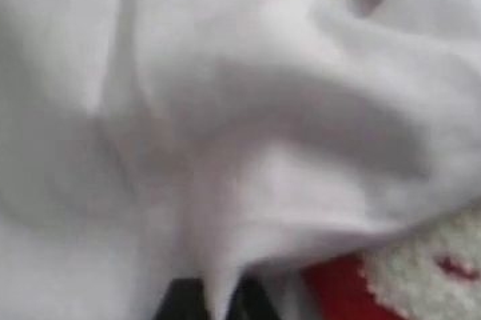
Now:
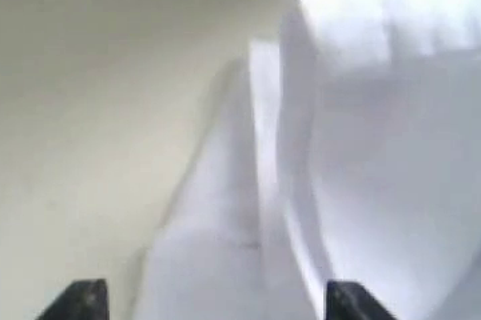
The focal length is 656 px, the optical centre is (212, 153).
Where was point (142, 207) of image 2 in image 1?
out of view
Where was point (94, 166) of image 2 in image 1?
out of view
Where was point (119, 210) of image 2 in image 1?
out of view
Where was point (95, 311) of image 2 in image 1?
on the gripper
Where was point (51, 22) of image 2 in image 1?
out of view
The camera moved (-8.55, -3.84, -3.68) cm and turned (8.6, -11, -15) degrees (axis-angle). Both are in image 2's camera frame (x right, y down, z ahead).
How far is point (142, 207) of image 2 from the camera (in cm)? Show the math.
In image 1: out of view, so can't triangulate
Estimated depth ≈ 24.1 cm
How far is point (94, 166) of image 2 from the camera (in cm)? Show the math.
In image 1: out of view, so can't triangulate
Estimated depth ≈ 25.2 cm
